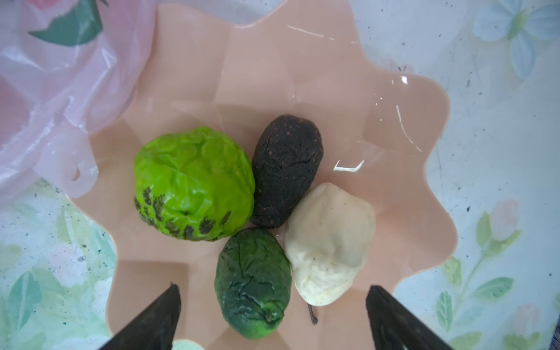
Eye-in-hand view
1. what's the real distance the surface at 61,138 to the surface at 160,93
Round it.
0.05 m.
2. Identify the one closer to the camera: the surface at 496,333 or the surface at 420,157.
The surface at 420,157.
3. Depth of the surface at 232,91 from the viewer? Round it.
0.15 m.
4. Which is the closer of the two, the surface at 61,138 or the surface at 295,107?
The surface at 61,138.
5. Of the surface at 160,93 and the surface at 459,243, which sits deeper in the scene?
The surface at 459,243.
6. How much is the distance from the surface at 459,243 to the surface at 295,107? Round it.
0.23 m.
